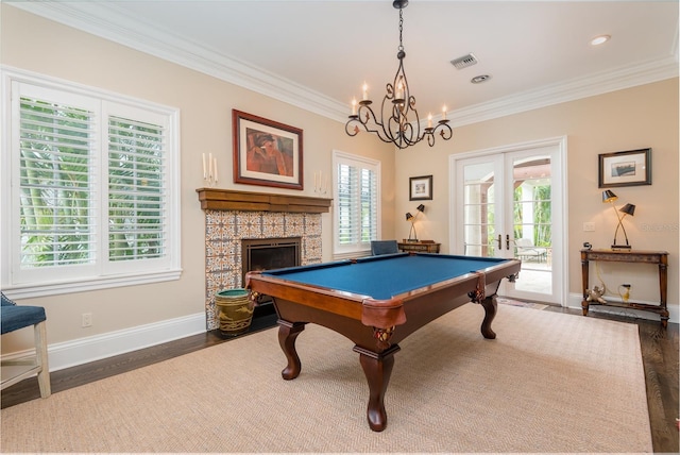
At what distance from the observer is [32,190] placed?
242 cm

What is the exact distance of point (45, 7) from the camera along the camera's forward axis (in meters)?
2.45

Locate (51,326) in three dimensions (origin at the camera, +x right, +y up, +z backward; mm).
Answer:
(-2287, -787, -2490)

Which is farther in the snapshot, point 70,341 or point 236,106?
point 236,106

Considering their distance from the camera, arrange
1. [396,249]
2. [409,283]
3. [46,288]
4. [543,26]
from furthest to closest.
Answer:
[396,249] → [543,26] → [46,288] → [409,283]

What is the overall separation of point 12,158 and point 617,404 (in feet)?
14.6

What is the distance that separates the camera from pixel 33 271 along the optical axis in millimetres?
2426

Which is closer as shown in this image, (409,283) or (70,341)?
(409,283)

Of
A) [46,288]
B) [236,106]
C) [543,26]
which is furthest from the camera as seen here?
[236,106]

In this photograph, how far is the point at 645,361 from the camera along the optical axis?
254 centimetres

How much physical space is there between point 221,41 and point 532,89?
4002mm

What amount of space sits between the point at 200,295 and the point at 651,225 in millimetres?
5190

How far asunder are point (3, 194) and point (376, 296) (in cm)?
277

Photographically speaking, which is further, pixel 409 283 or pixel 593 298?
pixel 593 298

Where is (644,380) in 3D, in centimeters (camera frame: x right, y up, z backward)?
(216, -108, -223)

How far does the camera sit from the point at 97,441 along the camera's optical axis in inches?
64.6

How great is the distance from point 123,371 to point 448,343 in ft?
9.02

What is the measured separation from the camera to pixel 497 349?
2.80 meters

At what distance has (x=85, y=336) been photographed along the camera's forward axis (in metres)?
2.64

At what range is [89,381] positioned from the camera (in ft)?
7.53

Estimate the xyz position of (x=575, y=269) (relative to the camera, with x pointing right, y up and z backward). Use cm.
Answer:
(313, -56, -418)

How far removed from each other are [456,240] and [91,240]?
15.7 feet

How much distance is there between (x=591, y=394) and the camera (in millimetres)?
2047
